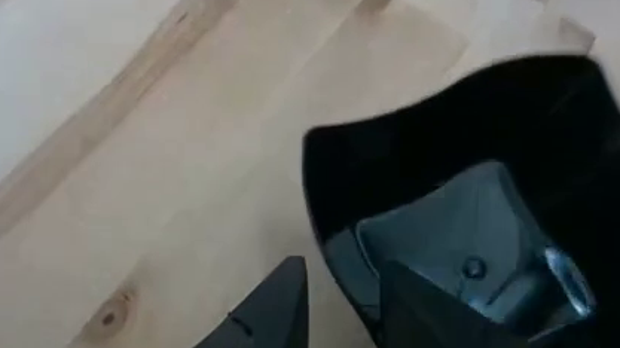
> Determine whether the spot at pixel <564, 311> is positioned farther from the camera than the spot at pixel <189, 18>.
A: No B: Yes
A: No
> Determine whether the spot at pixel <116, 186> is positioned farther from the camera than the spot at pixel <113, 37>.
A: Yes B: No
B: No
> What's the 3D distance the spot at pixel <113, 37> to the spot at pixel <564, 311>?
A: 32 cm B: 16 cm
B: 16 cm
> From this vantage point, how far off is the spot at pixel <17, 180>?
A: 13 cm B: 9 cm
A: 13 cm
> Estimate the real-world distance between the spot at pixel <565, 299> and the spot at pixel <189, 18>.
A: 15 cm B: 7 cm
A: 15 cm
